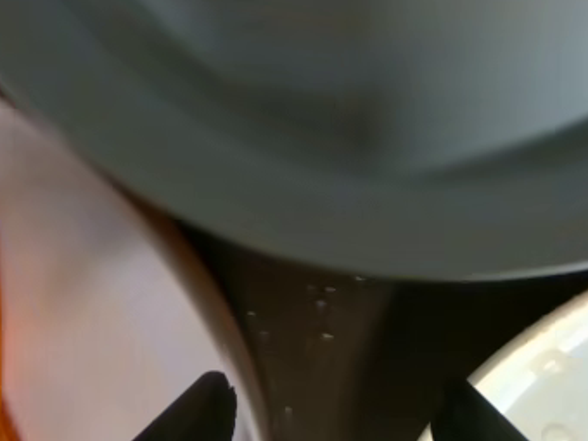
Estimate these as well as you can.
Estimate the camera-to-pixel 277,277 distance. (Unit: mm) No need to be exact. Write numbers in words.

one hundred twenty-nine millimetres

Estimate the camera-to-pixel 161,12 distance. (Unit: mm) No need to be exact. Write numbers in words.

one hundred fifteen millimetres

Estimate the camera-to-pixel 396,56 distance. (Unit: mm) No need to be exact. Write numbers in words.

one hundred four millimetres

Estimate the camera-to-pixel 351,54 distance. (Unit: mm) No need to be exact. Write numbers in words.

one hundred seven millimetres

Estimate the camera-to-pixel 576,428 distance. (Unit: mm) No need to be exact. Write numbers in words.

one hundred thirteen millimetres

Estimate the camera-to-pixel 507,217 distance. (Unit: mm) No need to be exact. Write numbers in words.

ninety-seven millimetres

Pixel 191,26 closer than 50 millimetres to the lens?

no

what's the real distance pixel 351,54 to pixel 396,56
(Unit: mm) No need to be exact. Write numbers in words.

nine millimetres

